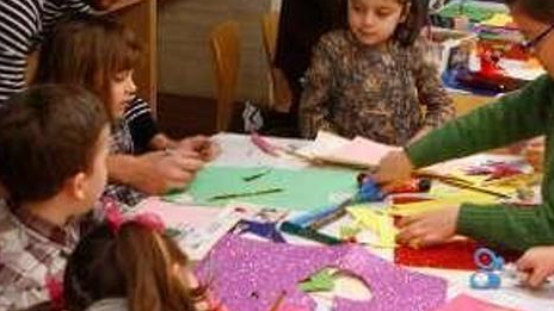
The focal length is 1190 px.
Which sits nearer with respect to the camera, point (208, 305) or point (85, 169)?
point (208, 305)

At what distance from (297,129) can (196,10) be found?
2.22m

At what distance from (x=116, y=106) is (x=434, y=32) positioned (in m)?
2.03

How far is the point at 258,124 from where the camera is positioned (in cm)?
421

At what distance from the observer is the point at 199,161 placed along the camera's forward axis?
2.62 m

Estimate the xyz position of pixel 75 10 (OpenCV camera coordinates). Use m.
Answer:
(-0.43, -0.31, 2.56)

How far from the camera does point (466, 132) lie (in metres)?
2.53

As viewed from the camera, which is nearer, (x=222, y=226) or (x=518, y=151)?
(x=222, y=226)

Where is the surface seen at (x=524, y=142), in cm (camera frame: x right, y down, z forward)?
(56, -3, 267)

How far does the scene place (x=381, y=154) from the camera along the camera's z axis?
272 centimetres

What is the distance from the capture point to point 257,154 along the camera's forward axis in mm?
2797

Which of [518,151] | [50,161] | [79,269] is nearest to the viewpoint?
[79,269]

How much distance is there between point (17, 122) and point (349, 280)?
62 centimetres

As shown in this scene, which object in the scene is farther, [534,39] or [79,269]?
[534,39]

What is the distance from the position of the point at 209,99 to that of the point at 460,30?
170cm

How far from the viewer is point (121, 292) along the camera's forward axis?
150cm

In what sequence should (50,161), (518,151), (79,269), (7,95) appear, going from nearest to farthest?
(79,269)
(50,161)
(7,95)
(518,151)

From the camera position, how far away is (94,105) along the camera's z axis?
6.65 feet

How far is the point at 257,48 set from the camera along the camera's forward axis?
574 centimetres

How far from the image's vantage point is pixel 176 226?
7.52ft

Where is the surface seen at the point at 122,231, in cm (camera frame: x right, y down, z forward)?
(-20, 10, 153)

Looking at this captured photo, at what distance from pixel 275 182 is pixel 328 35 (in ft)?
2.57

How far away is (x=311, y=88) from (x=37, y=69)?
35.8 inches
